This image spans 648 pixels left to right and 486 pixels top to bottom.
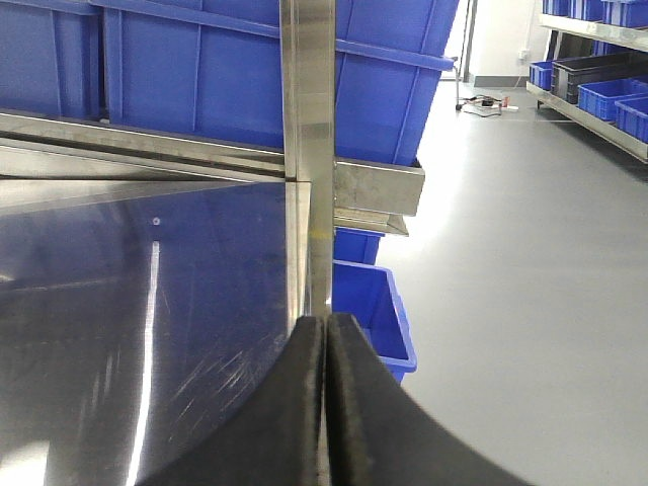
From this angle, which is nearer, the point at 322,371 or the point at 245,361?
the point at 322,371

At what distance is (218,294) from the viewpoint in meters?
0.419

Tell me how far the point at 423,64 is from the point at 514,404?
3.491ft

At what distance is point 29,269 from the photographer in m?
0.450

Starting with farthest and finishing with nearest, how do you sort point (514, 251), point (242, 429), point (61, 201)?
1. point (514, 251)
2. point (61, 201)
3. point (242, 429)

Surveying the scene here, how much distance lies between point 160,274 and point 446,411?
1.114m

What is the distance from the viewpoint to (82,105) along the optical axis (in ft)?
2.298

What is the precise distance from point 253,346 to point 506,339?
1.428m

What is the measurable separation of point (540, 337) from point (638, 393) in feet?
0.988

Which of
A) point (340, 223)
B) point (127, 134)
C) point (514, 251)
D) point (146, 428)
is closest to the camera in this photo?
point (146, 428)

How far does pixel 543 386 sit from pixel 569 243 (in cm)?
95.6

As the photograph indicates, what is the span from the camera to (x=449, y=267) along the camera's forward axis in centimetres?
200.0

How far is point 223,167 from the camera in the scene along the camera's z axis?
688mm

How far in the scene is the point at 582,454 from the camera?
4.023ft

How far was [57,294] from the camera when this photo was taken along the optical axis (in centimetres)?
41.6

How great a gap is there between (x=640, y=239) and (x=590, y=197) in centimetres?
45.2

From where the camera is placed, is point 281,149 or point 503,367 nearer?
point 281,149

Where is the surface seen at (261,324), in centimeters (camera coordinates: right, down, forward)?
(-4.7, 7.6, 38.2)

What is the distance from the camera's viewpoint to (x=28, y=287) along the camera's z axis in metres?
0.425

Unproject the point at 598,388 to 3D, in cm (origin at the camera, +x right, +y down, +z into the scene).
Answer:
(77.5, 45.9, 141.9)

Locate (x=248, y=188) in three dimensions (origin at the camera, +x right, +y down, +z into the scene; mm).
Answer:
(-93, -46, 623)

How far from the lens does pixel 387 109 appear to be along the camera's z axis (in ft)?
2.325

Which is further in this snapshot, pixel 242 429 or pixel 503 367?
pixel 503 367
